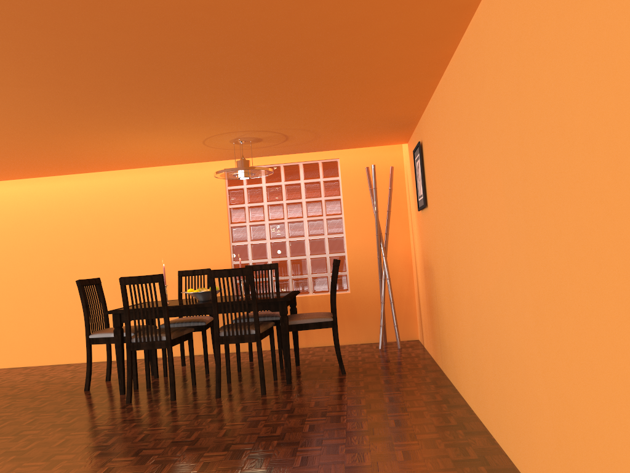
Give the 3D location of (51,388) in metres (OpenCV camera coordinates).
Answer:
(-1.99, 1.14, 4.11)

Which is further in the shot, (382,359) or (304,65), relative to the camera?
(382,359)

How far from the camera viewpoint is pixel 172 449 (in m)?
2.52

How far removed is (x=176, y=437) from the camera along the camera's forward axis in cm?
269

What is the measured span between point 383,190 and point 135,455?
3247mm

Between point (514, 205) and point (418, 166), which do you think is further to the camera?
point (418, 166)

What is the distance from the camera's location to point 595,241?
47.8 inches

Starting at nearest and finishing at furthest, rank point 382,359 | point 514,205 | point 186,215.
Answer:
point 514,205, point 382,359, point 186,215

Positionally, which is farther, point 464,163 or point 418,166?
point 418,166

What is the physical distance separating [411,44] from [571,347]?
4.87 feet

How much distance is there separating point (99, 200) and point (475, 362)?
394 centimetres

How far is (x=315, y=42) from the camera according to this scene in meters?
2.25

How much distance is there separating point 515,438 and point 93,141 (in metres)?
3.09

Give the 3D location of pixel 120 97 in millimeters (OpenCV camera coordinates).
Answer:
(-982, -703, 2753)

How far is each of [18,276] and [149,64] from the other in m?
3.75

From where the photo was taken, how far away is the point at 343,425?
2.67m

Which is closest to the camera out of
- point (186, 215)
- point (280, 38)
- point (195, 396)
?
point (280, 38)

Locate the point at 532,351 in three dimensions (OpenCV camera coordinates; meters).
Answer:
(0.69, 0.37, 1.73)

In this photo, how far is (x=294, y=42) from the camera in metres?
2.23

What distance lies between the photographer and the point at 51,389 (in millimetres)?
4067

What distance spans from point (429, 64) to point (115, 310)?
2579 millimetres

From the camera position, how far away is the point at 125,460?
95.6 inches

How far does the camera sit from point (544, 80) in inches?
56.8
